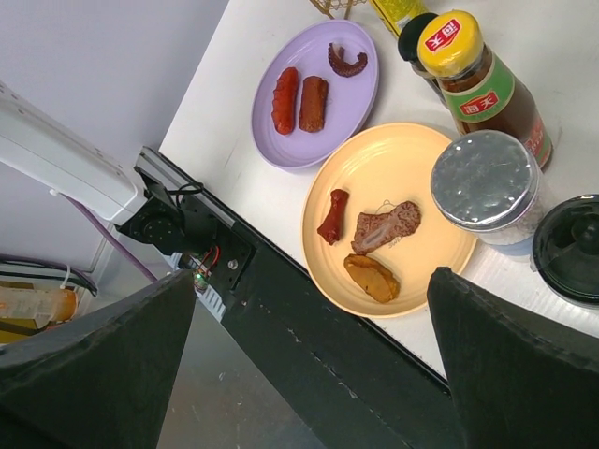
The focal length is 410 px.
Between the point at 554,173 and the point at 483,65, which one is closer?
the point at 483,65

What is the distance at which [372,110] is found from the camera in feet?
1.530

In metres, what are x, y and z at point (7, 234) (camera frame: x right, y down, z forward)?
(-0.518, 0.017, 0.731)

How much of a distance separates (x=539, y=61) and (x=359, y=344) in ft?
1.056

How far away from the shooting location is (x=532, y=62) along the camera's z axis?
0.363 m

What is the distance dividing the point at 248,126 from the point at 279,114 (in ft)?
0.322

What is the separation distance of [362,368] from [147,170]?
574 millimetres

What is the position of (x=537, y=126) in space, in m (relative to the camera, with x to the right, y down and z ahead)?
(0.171, -0.070, 0.281)

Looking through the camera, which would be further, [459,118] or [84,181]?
[84,181]

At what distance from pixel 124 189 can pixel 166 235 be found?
0.090m

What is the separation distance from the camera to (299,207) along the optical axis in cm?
51.2

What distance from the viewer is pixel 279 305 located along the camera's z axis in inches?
19.74

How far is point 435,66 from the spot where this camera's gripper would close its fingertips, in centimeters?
14.1

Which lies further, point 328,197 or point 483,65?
point 328,197

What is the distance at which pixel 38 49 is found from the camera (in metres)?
0.634

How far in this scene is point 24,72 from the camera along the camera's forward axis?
2.103 feet

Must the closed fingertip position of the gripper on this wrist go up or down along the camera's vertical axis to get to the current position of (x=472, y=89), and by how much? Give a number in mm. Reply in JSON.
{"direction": "up", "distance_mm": 97}

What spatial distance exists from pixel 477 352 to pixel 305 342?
0.378 m

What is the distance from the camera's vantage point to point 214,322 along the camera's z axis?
574 mm

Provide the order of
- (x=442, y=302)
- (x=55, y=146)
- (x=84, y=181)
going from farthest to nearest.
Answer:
(x=84, y=181) → (x=55, y=146) → (x=442, y=302)

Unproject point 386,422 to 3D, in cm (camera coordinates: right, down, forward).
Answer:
(8.4, 19.1, 38.3)

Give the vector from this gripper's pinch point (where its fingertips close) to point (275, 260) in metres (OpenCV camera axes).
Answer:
(-0.035, 0.027, 0.371)

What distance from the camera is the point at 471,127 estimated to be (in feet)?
0.866

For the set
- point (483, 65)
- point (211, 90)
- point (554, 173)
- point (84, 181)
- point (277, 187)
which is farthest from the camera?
point (211, 90)

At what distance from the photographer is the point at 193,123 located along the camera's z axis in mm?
714

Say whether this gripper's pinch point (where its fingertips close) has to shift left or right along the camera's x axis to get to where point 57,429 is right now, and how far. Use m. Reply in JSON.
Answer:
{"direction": "left", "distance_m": 0.047}

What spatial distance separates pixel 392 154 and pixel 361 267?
0.125 m
